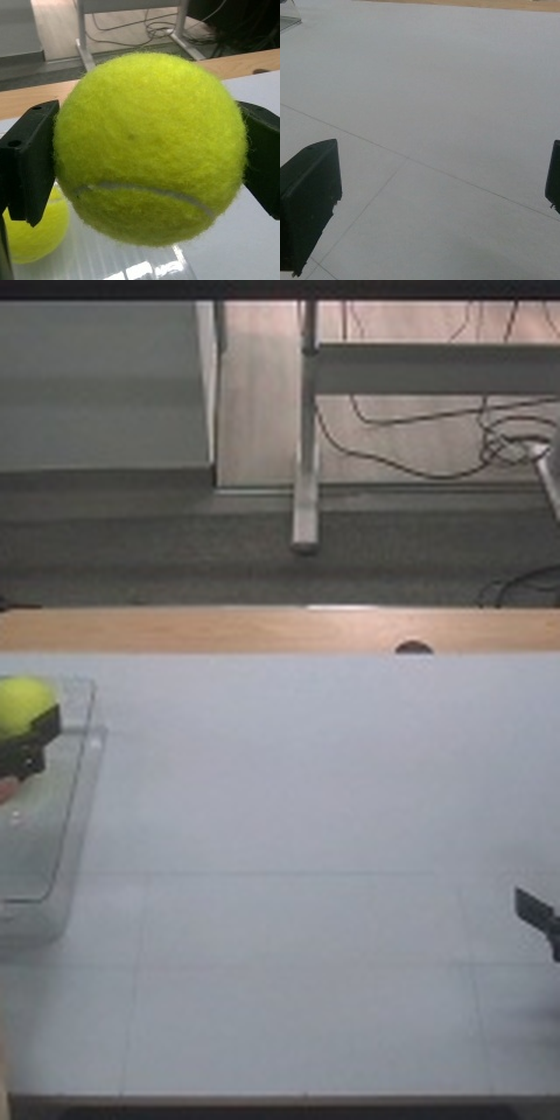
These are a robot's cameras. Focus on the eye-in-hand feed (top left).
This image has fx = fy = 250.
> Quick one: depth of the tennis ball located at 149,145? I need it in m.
0.059 m
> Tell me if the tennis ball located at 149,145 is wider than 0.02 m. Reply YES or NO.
YES
